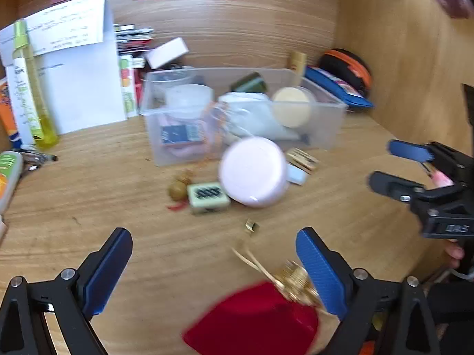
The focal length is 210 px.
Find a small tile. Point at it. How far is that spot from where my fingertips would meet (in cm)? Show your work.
Where the fingertips would meet: at (214, 226), depth ≈ 13.1 cm
Small tile: at (209, 194), depth ≈ 19.1 cm
Ahead = object depth - fingertip depth = 19.1 - 13.1 = 6.0 cm
Right of the fingertips ≈ -0.5 cm
Down from the fingertips ≈ -1.4 cm
Distance = √(ahead² + right² + down²) = √(6.0² + (-0.5)² + (-1.4)²) = 6.2 cm
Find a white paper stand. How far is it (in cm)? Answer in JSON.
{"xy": [77, 80], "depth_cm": 25.7}
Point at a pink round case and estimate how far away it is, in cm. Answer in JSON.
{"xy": [252, 171], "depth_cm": 17.6}
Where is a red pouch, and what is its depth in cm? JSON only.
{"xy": [256, 327], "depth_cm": 10.6}
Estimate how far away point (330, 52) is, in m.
0.422
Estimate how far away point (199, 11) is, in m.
0.346
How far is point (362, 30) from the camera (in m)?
0.343
